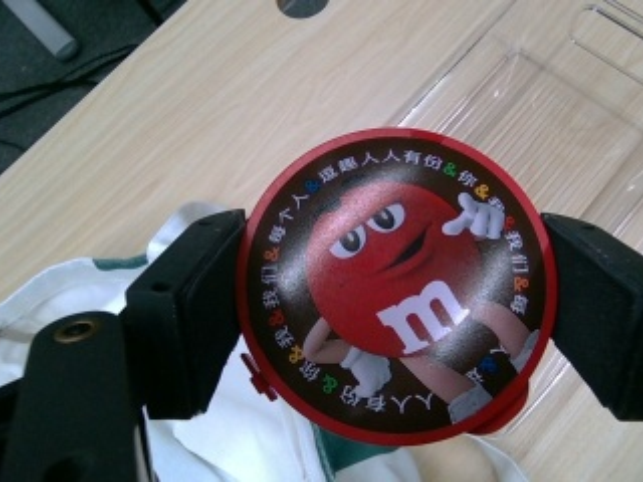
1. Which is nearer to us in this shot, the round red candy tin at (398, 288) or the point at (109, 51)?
The round red candy tin at (398, 288)
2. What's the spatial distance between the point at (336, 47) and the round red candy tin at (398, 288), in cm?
34 cm
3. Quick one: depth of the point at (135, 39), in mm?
1270 mm
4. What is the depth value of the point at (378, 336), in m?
0.08 m
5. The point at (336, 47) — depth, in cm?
38 cm
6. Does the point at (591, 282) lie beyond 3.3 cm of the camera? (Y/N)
Y
